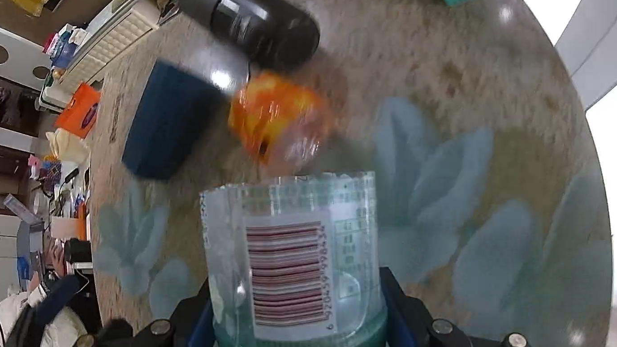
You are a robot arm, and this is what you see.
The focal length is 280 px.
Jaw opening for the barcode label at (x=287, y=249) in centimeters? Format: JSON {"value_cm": 2.0}
